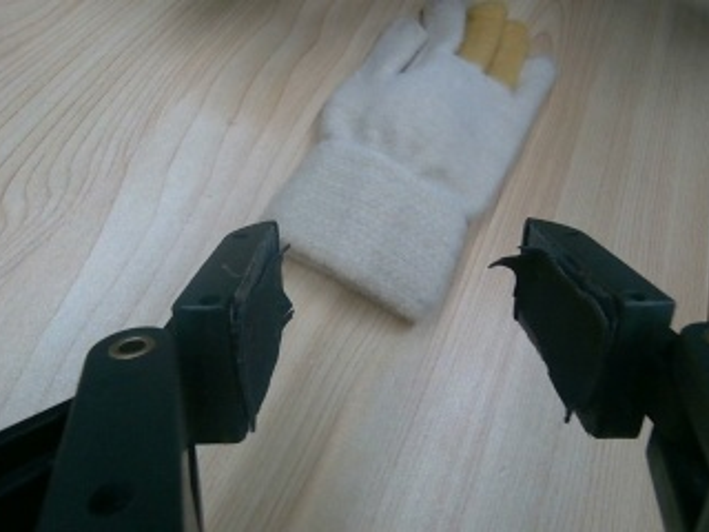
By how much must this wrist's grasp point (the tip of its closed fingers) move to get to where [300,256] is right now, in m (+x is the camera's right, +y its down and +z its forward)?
(-0.029, 0.001, 0.076)

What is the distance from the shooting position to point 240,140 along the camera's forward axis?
8.43 inches

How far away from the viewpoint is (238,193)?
0.20 m

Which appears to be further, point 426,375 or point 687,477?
point 426,375

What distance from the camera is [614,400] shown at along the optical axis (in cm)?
8.0

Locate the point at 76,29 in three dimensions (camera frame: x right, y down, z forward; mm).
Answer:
(-130, -110, 228)

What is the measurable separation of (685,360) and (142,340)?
0.08m

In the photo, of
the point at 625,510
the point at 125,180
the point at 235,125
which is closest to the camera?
the point at 625,510

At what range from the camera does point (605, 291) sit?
7.8 centimetres

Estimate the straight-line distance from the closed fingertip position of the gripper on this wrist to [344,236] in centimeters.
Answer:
7.6

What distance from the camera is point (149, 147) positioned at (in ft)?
0.67

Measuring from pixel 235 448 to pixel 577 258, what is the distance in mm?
122

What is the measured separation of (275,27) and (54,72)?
106 mm

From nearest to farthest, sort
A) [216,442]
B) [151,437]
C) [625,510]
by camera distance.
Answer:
[151,437], [216,442], [625,510]

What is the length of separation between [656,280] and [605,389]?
173 mm

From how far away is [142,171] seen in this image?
0.653ft

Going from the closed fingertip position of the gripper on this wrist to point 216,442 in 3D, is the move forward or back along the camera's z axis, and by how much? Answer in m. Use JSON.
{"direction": "back", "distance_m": 0.026}

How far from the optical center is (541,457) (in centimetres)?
17.4

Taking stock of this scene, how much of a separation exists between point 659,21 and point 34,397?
1.346ft

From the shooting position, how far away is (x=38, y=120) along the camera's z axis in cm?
20.2

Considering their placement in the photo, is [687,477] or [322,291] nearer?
[687,477]

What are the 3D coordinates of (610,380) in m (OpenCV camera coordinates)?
(0.043, 0.019, 0.078)

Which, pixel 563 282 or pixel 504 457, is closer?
pixel 563 282

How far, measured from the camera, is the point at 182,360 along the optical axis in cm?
7.6

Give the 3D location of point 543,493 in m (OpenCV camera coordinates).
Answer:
(0.068, 0.081, 0.169)

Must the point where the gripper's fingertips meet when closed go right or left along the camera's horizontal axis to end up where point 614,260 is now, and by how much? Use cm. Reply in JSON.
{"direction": "right", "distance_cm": 4.0}
